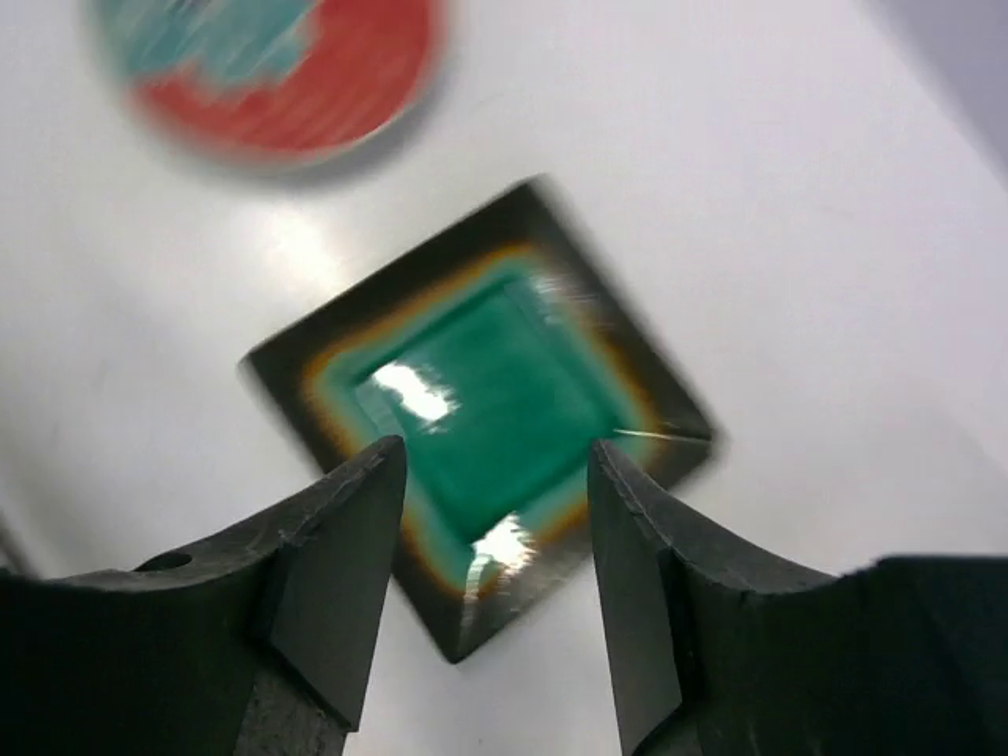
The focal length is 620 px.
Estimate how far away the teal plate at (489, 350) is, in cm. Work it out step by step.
Real size ≈ 20.3 cm
Edges: (392, 263), (586, 553)
Size in the image = √((586 - 392)² + (553 - 263)²) = 349 px
Distance = focal length × real size / size in the image = 620 × 20.3 / 349 = 36.1 cm
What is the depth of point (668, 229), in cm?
43.1
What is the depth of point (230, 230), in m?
0.385
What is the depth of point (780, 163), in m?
0.452
